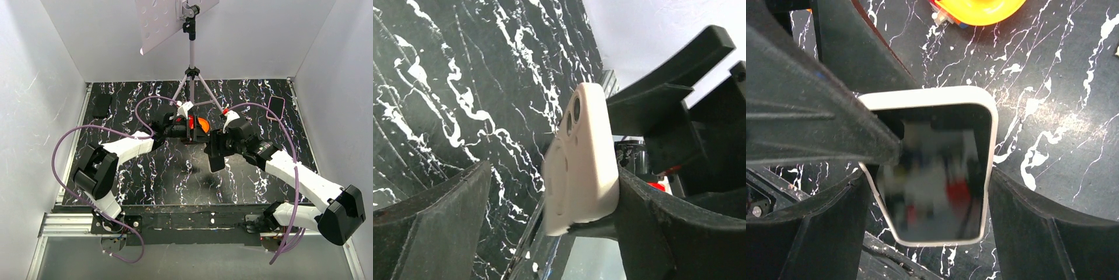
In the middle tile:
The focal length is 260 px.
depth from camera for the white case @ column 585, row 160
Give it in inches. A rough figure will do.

5 in

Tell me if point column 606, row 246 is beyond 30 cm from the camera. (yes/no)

yes

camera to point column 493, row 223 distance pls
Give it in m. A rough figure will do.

0.32 m

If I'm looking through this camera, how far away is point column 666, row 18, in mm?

541 mm

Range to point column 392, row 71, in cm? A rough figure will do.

22 cm

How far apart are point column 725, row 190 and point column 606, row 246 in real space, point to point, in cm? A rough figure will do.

55 cm

